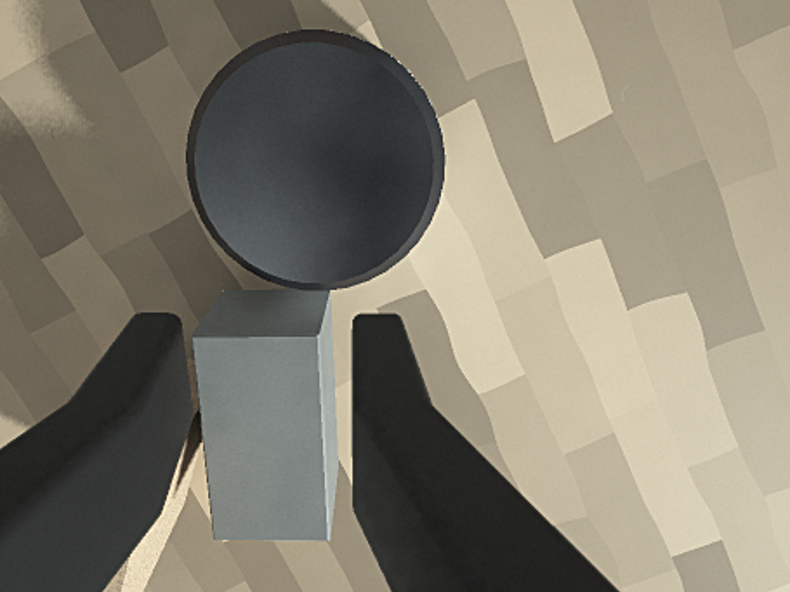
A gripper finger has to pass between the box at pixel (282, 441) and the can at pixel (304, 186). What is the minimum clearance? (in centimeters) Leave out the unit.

0.9

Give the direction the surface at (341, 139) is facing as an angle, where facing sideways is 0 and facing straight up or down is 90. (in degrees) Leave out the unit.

90

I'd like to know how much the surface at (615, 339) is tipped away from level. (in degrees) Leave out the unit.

0

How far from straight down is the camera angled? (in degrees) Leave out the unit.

19

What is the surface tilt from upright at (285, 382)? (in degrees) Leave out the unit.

90

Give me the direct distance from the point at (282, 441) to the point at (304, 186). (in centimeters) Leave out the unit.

8.7

